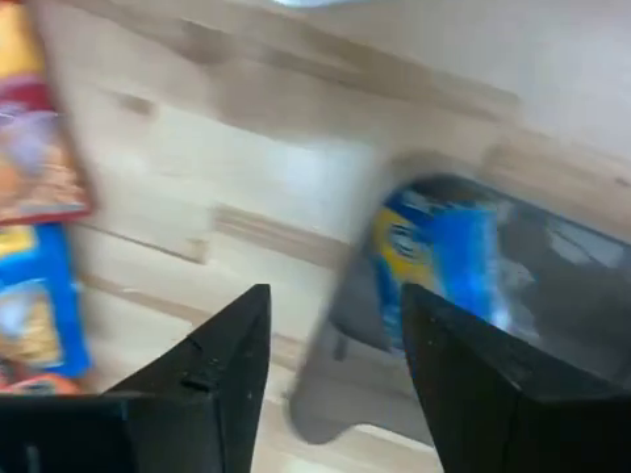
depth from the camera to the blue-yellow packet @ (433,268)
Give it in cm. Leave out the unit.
22.9

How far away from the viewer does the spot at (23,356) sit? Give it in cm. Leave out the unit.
26.4

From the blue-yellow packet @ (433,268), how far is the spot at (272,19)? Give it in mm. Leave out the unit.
151

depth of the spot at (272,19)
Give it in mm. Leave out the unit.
211

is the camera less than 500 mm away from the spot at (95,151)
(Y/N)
Y.

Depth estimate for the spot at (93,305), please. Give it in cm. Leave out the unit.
29.1

